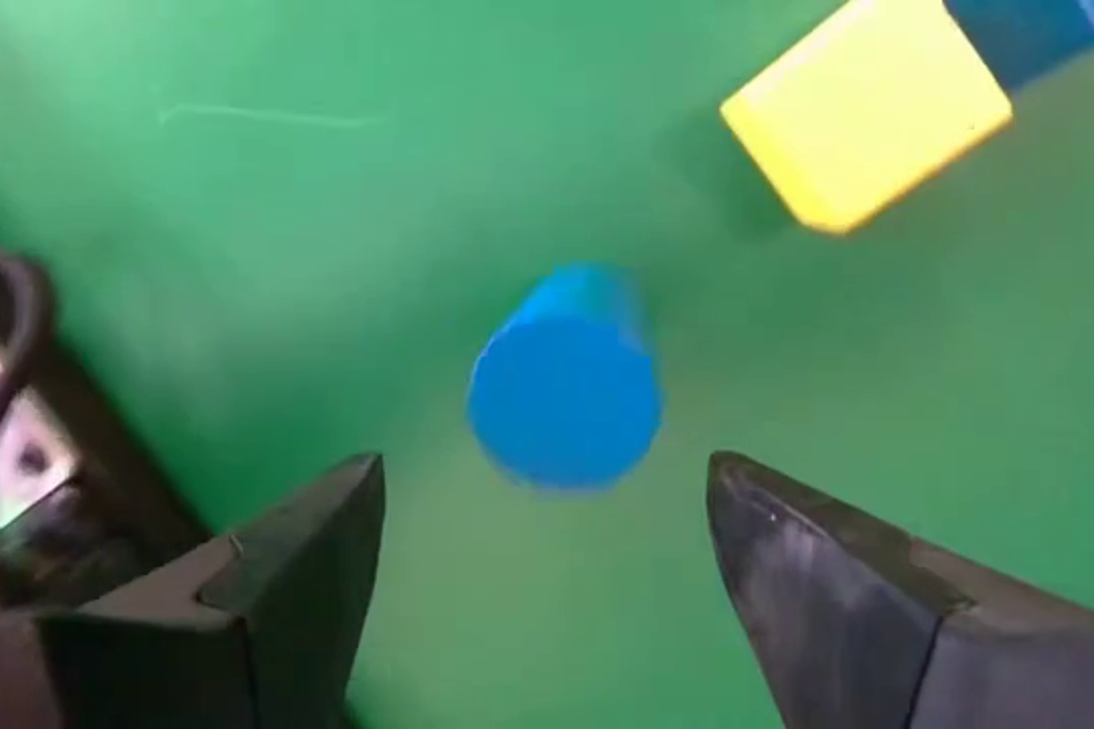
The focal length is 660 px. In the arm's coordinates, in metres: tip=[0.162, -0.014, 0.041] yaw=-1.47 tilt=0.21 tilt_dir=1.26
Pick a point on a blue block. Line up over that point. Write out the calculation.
Blue block: pixel (1030, 33)
Spot straight below the gripper: (553, 484)
Error right in the image ≈ 0.079 m
Error up in the image ≈ 0.074 m
Image right, in the arm's axes = (cos(yaw), sin(yaw)) = (cos(-1.47), sin(-1.47)) = (0.101, -0.995)
Image up, in the arm's axes = (-sin(yaw), cos(yaw)) = (0.995, 0.101)
Move = error right · image right + error up · image up = 0.079 · (0.101, -0.995) + 0.074 · (0.995, 0.101) = (0.082, -0.071) m
Target = tip + move = (0.162, -0.014) + (0.082, -0.071) = (0.244, -0.085) m
Distance to move = √(0.082² + (-0.071)²) = 0.108 m
Lined up already (within 0.02 m)? 0.108 ≥ 0.02, so no
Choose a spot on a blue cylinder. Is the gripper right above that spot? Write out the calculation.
Blue cylinder: pixel (566, 401)
Spot straight below the gripper: (553, 484)
Error right in the image ≈ 0.003 m
Error up in the image ≈ 0.018 m
Image right, in the arm's axes = (cos(yaw), sin(yaw)) = (cos(-1.47), sin(-1.47)) = (0.101, -0.995)
Image up, in the arm's axes = (-sin(yaw), cos(yaw)) = (0.995, 0.101)
Move = error right · image right + error up · image up = 0.003 · (0.101, -0.995) + 0.018 · (0.995, 0.101) = (0.018, -0.001) m
Target = tip + move = (0.162, -0.014) + (0.018, -0.001) = (0.180, -0.015) m
Distance to move = √(0.018² + (-0.001)²) = 0.018 m
Lined up (within 0.02 m)? 0.018 < 0.02, so yes
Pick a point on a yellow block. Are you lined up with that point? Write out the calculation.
Yellow block: pixel (878, 100)
Spot straight below the gripper: (553, 484)
Error right in the image ≈ 0.049 m
Error up in the image ≈ 0.061 m
Image right, in the arm's axes = (cos(yaw), sin(yaw)) = (cos(-1.47), sin(-1.47)) = (0.101, -0.995)
Image up, in the arm's axes = (-sin(yaw), cos(yaw)) = (0.995, 0.101)
Move = error right · image right + error up · image up = 0.049 · (0.101, -0.995) + 0.061 · (0.995, 0.101) = (0.066, -0.043) m
Target = tip + move = (0.162, -0.014) + (0.066, -0.043) = (0.228, -0.057) m
Distance to move = √(0.066² + (-0.043)²) = 0.079 m
Lined up (within 0.02 m)? 0.079 ≥ 0.02, so no
